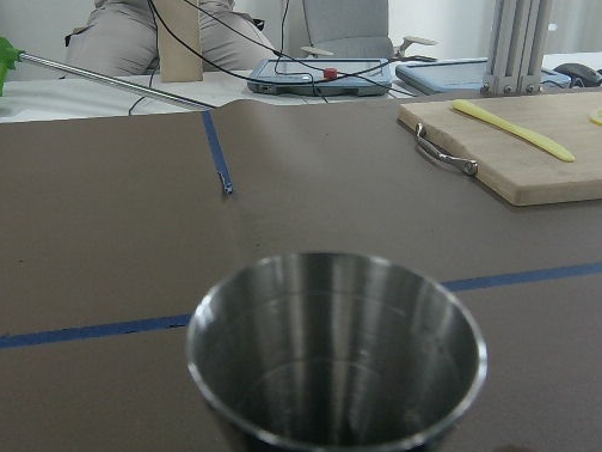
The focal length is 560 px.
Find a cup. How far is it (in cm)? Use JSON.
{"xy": [323, 354], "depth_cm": 20.1}
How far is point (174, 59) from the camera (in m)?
1.228
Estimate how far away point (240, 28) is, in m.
1.560
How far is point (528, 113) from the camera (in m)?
0.594
